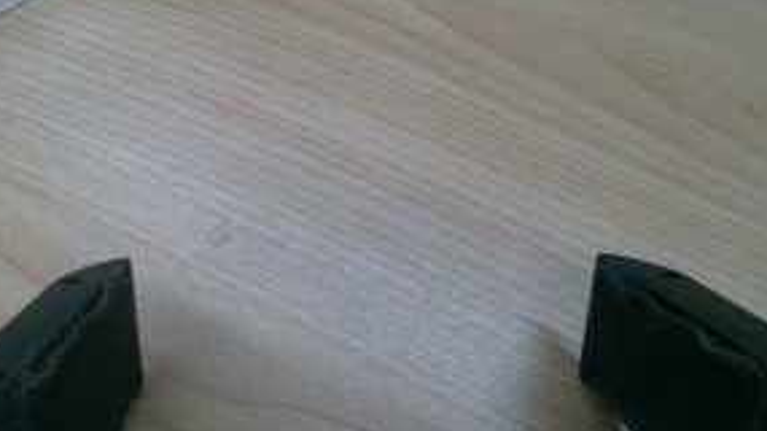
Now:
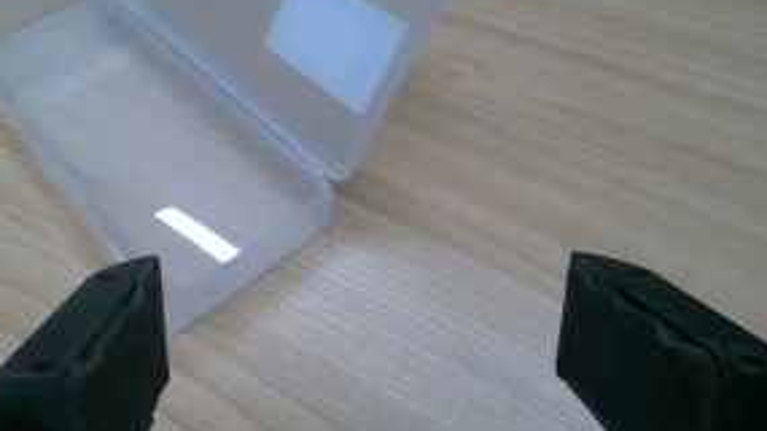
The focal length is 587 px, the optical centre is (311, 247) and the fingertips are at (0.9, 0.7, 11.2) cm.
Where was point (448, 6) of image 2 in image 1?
out of view
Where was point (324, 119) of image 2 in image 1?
out of view
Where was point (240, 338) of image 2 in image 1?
out of view
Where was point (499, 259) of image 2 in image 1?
[293, 1]
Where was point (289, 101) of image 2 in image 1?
out of view
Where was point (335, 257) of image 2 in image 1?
[72, 7]
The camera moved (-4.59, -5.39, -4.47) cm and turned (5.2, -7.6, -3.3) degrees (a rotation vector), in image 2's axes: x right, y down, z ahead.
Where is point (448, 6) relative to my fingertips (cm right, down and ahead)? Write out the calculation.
In image 1: out of view, so can't triangulate
Depth: about 28.6 cm
Right of the camera = (x - centre x) * depth / focal length = (448 - 311) * 28.6 / 587 = 6.7 cm
Down from the camera = (y - centre y) * depth / focal length = (6 - 247) * 28.6 / 587 = -11.7 cm
From the fingertips = (right, down, depth) - fingertips = (6.7, -11.7, 28.6) - (0.9, 0.7, 11.2) = (5.8, -12.4, 17.4) cm
Between the fingers? no
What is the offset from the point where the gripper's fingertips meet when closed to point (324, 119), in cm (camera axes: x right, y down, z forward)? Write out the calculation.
In image 1: out of view, so can't triangulate
Depth: about 20.9 cm
Right of the camera = (x - centre x) * depth / focal length = (324 - 311) * 20.9 / 587 = 0.5 cm
Down from the camera = (y - centre y) * depth / focal length = (119 - 247) * 20.9 / 587 = -4.6 cm
From the fingertips = (right, down, depth) - fingertips = (0.5, -4.6, 20.9) - (0.9, 0.7, 11.2) = (-0.4, -5.3, 9.7) cm
Between the fingers? no
